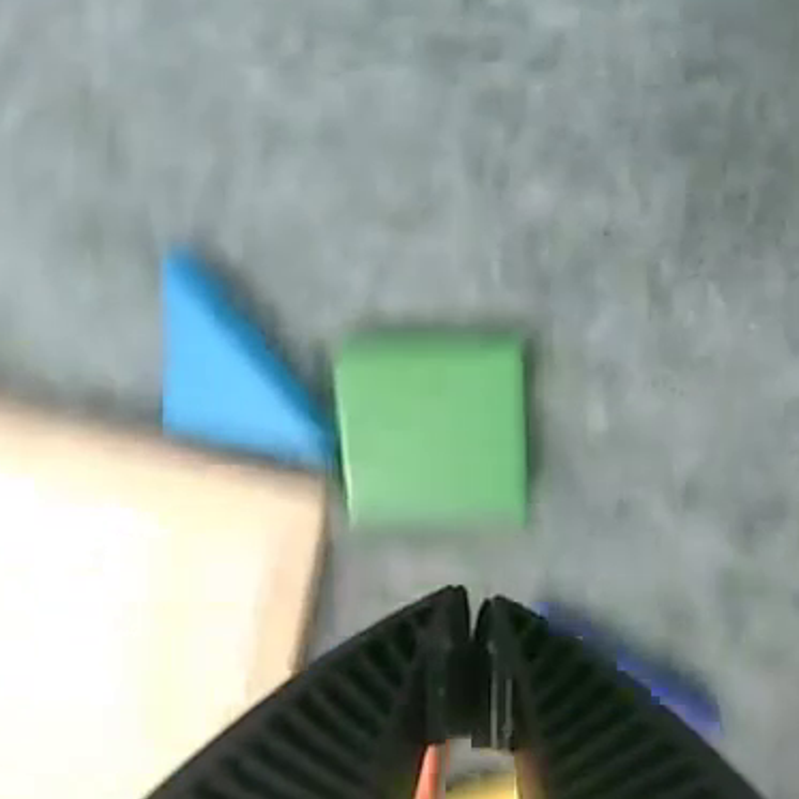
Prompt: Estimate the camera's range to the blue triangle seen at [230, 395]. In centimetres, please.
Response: 18.2 cm.

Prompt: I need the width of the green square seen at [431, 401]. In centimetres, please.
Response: 3.5 cm.

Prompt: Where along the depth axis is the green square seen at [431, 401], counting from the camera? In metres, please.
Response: 0.181 m.

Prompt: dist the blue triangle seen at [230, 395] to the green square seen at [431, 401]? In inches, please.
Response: 1.5 in.

